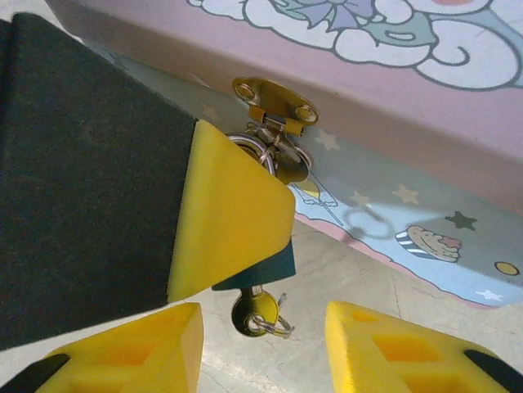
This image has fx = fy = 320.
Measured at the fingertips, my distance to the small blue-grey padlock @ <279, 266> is 18 mm.
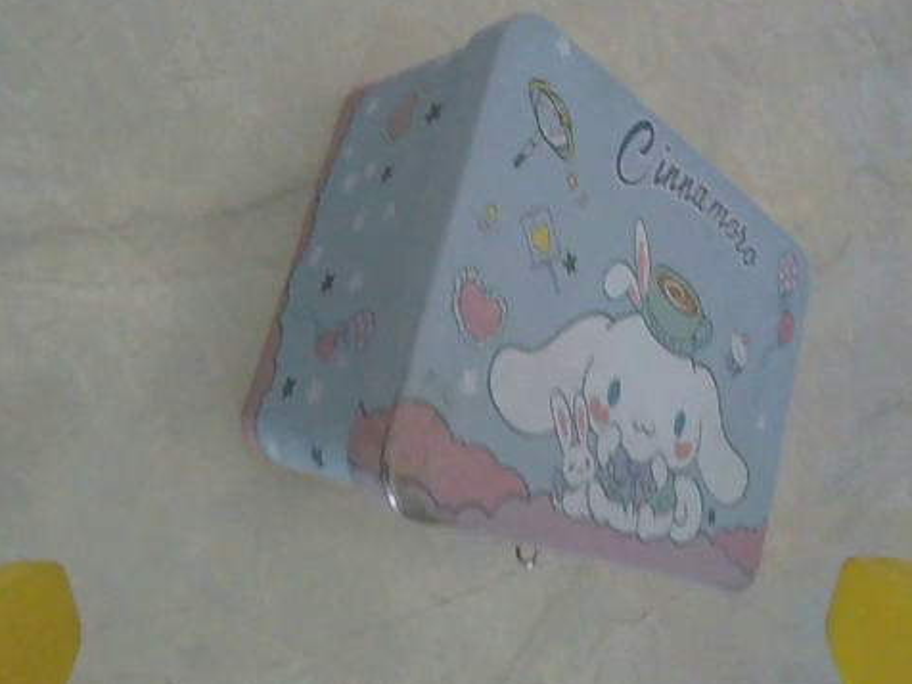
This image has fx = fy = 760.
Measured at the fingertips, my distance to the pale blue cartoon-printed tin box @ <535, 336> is 104 mm.
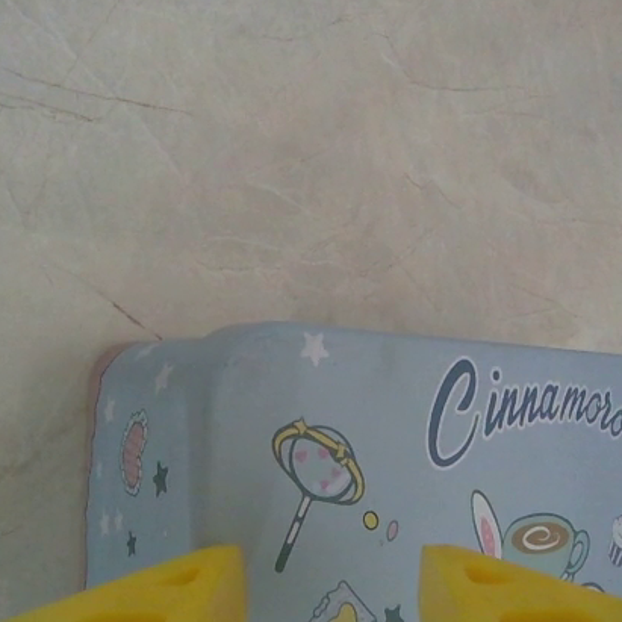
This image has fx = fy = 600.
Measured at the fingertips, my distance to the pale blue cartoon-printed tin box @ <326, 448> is 21 mm.
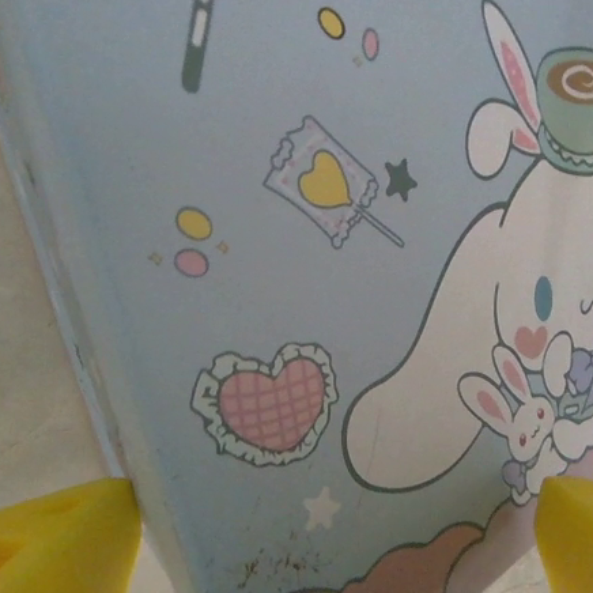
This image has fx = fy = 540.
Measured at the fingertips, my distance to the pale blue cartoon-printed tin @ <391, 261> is 46 mm.
